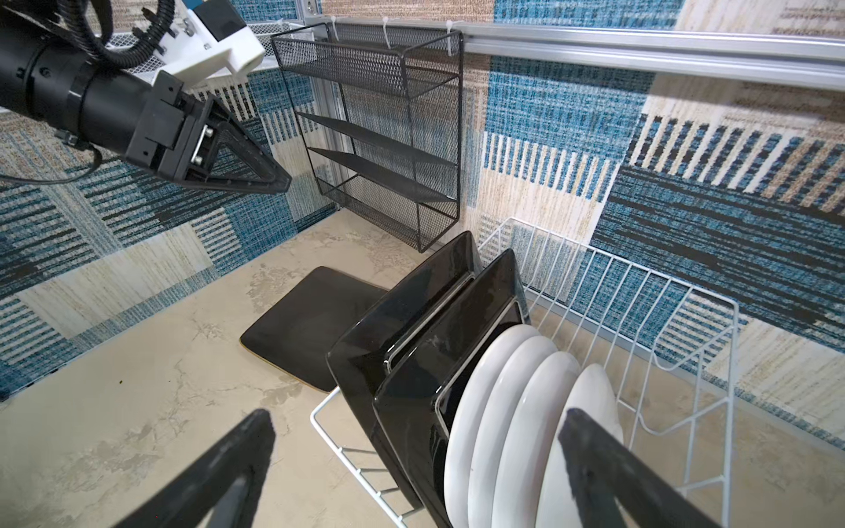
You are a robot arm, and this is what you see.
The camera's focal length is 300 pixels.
How far does the hand have to reach forward to get level with the plate @ x=532, y=430? No need to be exact.
Answer:
9 cm
How far left/right must the TCP travel to sit in line with the plate @ x=532, y=430? No need to be exact.
Answer:
right 9 cm
